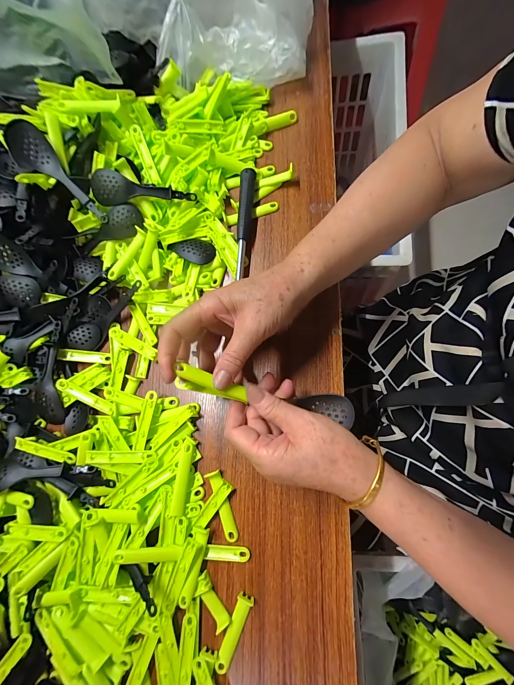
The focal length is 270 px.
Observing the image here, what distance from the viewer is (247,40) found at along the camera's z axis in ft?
1.35

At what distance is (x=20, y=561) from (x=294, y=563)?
293mm

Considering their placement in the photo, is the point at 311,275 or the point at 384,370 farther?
the point at 384,370

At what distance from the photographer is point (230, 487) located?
283 millimetres

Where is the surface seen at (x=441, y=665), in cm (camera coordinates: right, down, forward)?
(38.2, 67.5, 45.7)

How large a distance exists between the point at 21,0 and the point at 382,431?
65.5 centimetres

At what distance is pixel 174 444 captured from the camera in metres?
0.31

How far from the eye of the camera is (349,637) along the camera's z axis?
224 mm

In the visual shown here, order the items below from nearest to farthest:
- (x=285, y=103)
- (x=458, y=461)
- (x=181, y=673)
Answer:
(x=181, y=673), (x=458, y=461), (x=285, y=103)

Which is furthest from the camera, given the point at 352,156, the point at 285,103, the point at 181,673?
the point at 352,156

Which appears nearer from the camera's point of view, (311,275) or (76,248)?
(311,275)

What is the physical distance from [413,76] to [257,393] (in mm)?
1368

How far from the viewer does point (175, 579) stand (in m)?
0.26

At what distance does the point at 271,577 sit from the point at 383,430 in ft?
0.91

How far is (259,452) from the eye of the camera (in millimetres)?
215

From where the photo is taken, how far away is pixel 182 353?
0.27 metres

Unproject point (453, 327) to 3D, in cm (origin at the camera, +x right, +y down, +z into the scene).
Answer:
(25.8, -1.4, 34.1)

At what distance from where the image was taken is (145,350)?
0.35m

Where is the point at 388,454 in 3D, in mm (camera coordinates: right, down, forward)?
(204, 177, 383)

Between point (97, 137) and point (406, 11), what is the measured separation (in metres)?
1.04

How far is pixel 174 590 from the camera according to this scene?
254 mm

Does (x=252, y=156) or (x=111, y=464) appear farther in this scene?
(x=252, y=156)

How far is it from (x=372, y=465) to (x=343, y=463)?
24 millimetres
